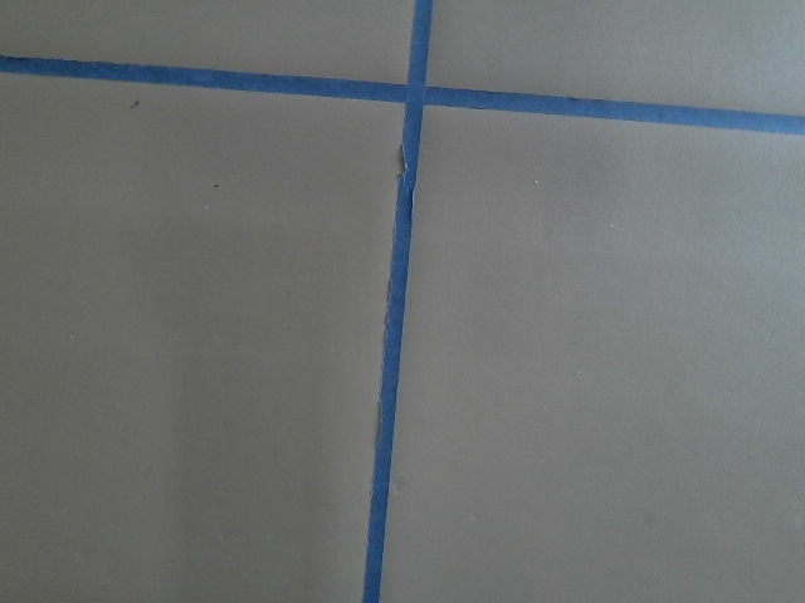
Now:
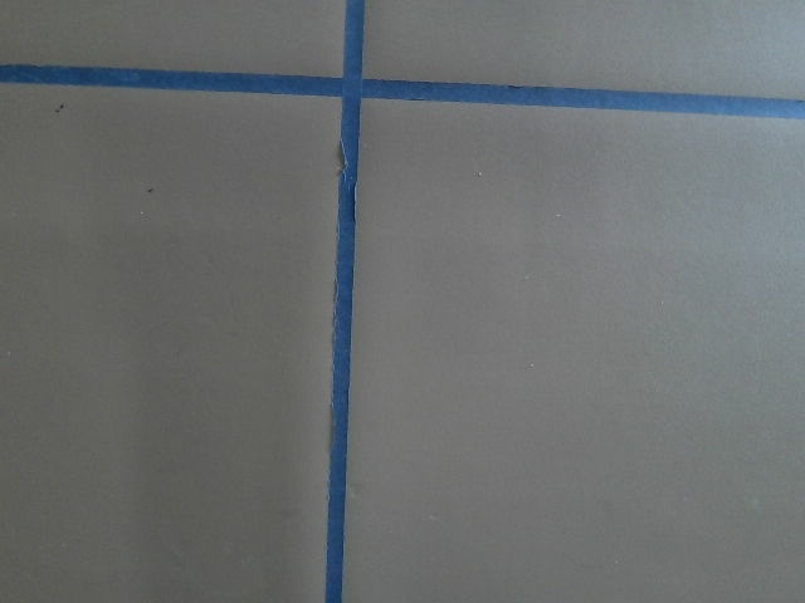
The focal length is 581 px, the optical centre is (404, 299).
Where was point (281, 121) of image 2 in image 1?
[345, 124]
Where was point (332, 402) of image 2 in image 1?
[380, 400]
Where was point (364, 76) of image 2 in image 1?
[427, 83]
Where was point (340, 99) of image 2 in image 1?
[403, 105]
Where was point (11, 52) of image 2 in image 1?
[92, 49]
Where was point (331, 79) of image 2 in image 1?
[395, 86]
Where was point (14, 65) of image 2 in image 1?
[94, 62]
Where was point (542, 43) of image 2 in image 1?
[603, 57]
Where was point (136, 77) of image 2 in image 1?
[209, 77]
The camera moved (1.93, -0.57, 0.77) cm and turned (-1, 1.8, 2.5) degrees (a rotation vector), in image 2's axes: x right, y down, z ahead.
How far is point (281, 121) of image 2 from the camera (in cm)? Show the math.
Same point in image 1: (345, 124)
Lens distortion: small
With the camera's turn undone = (345, 124) rotated by (1, -1.8, -2.5) degrees = (318, 115)
Parallax in x = 318 − 281 = 37 px
Pixels from centre = 318 − 404 = -86 px
Depth = (focal length × move right − pixels from centre × move ahead) / parallax = (581 × 1.93 − (-86) × 0.77) / 37 = (1121.33 − (-66.22)) / 37 = 1187.55 / 37 = 32.1 cm
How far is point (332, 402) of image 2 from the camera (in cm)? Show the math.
Same point in image 1: (380, 400)
Lens distortion: small
With the camera's turn undone = (380, 400) rotated by (1, -1.8, -2.5) degrees = (366, 391)
Parallax in x = 366 − 332 = 34 px
Pixels from centre = 366 − 404 = -38 px
Depth = (focal length × move right − pixels from centre × move ahead) / parallax = (581 × 1.93 − (-38) × 0.77) / 34 = (1121.33 − (-29.26)) / 34 = 1150.59 / 34 = 33.8 cm
